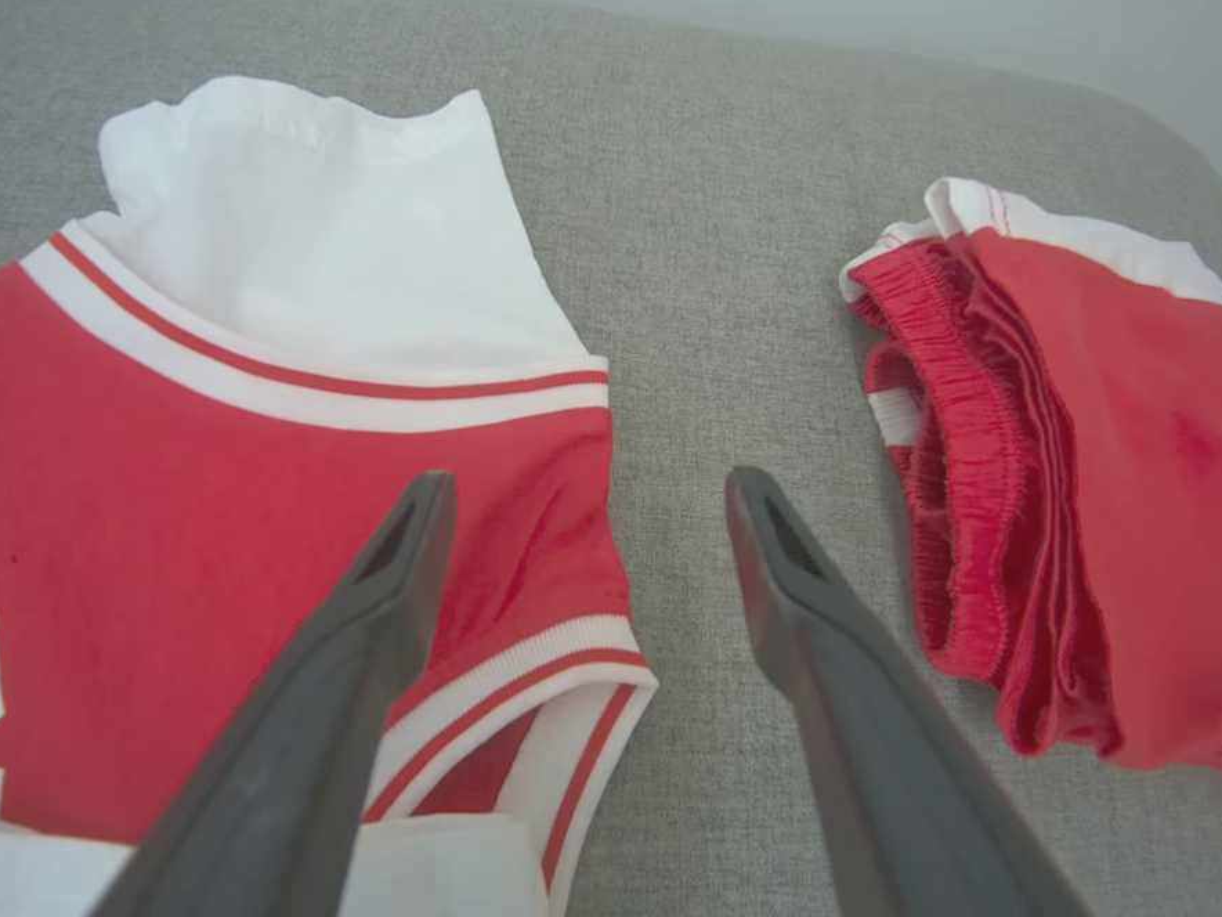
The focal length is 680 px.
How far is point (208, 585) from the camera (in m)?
0.15
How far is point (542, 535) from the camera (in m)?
0.17
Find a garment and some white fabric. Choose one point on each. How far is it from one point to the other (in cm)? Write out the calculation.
Garment: pixel (1143, 582), depth ~ 14.9 cm
White fabric: pixel (314, 216), depth ~ 19.2 cm
Gap in the image plane ~ 22.5 cm
Depth gap = 19.2 - 14.9 = 4.3 cm
Straight-line distance = sqrt(gap in the image plane**2 + depth gap**2) = sqrt(22.5**2 + 4.3**2) = 22.9 cm
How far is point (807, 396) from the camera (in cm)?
20.2
